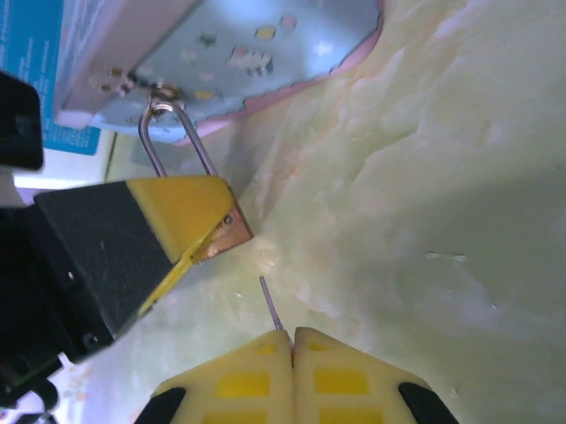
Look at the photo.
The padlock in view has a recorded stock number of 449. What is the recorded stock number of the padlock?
The recorded stock number of the padlock is 449.

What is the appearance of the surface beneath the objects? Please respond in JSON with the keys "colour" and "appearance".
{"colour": "pale greenish cream", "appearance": "marbled"}

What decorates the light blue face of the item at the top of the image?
Small cartoon-like pictures

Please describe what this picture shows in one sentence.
A robot's yellow-tipped gripper holds a thin metal rod near a padlock that hangs from a pastel-coloured box, while another black and yellow gripper is positioned over the padlock.

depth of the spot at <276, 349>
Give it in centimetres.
7.9

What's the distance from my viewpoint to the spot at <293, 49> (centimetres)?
11.9

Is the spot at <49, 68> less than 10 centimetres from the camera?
no

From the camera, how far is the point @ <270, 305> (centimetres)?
14.7

